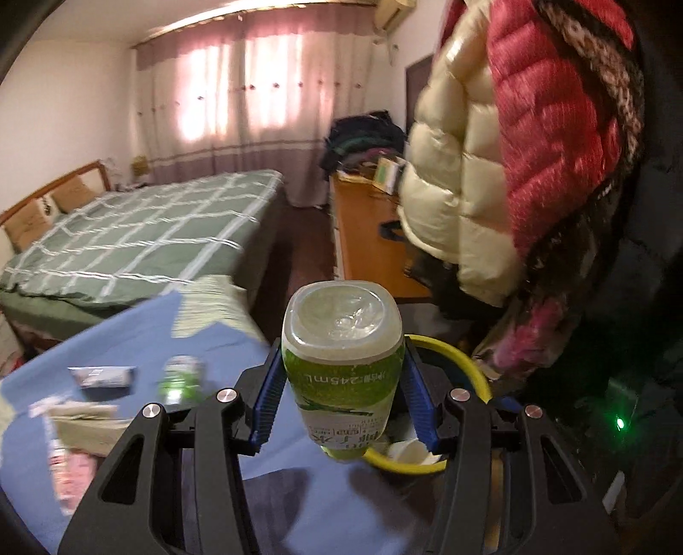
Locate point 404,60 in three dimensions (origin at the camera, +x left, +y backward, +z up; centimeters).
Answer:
(-59.3, -167.7, 197.6)

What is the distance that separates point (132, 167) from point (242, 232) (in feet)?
9.578

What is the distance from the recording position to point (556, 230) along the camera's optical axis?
223mm

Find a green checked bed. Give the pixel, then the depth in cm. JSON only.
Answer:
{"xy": [141, 240], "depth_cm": 102.1}

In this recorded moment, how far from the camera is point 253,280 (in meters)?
1.256

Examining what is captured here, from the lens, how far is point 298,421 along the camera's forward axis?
251 mm

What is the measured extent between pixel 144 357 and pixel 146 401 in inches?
2.88

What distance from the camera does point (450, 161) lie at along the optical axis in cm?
33.3

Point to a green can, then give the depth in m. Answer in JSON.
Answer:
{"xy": [181, 378], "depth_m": 0.228}

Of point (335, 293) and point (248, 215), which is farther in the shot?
point (248, 215)

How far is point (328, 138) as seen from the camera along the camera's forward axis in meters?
2.370

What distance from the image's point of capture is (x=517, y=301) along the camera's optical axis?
1.158 ft

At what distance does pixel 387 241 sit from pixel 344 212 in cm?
34.9

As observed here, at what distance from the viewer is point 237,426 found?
0.067 m

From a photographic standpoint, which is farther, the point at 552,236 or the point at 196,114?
the point at 196,114

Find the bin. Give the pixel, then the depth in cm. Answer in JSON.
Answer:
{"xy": [469, 362], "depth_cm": 36.8}

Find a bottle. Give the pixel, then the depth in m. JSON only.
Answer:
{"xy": [343, 362], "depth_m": 0.093}

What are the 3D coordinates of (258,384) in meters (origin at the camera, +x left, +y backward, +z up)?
(0.029, -0.085, -0.036)

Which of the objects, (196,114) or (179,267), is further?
(196,114)

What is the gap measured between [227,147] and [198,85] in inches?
35.79

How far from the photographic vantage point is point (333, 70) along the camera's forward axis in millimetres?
2109

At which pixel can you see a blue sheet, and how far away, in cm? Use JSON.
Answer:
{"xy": [127, 328], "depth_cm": 30.9}

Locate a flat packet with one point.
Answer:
[102, 375]
